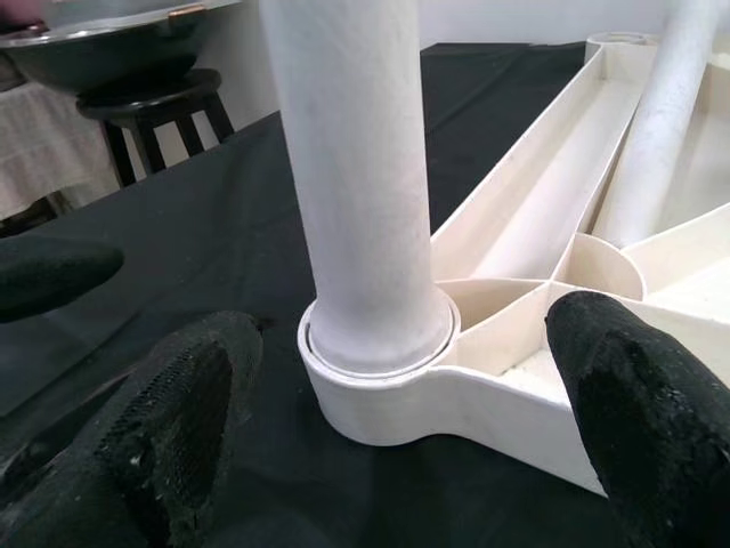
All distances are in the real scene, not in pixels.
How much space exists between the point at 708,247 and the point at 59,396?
0.27 meters

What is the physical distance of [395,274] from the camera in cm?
12.6

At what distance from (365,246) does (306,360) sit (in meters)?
0.04

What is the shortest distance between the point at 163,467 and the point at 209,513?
0.047 ft

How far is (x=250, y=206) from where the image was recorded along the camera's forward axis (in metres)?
0.28

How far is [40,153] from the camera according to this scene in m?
0.89

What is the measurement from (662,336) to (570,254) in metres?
0.11

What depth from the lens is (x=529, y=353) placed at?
164 mm

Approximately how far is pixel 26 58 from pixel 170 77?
216 mm

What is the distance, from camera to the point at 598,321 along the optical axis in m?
0.08

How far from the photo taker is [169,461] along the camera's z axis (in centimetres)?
6.5

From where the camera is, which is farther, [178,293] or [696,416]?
[178,293]

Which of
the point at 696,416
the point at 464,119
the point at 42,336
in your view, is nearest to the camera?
the point at 696,416

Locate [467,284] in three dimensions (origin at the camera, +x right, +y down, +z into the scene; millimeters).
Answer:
(36, 5, 167)

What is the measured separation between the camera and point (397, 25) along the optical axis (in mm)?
97

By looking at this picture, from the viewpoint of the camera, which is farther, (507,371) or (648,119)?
(648,119)

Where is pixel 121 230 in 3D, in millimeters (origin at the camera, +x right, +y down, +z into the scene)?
(-153, -25, 284)

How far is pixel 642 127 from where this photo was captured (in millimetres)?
229

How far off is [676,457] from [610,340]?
21 millimetres

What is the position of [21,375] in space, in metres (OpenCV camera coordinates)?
(-0.144, 0.043, 0.190)

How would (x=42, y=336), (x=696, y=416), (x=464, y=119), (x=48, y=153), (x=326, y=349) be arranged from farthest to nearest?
1. (x=48, y=153)
2. (x=464, y=119)
3. (x=42, y=336)
4. (x=326, y=349)
5. (x=696, y=416)

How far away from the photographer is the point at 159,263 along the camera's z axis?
0.25 m

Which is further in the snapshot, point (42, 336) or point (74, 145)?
point (74, 145)
